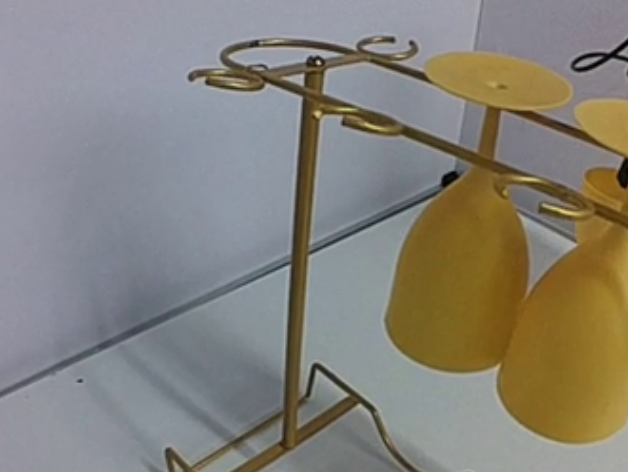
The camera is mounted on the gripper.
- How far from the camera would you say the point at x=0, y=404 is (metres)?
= 0.539
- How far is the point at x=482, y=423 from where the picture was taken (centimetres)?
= 55.1
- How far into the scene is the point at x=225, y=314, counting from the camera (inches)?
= 26.5
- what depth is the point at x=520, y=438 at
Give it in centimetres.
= 53.7
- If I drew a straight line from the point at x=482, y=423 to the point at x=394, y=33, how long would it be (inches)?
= 18.3
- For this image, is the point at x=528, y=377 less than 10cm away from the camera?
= no
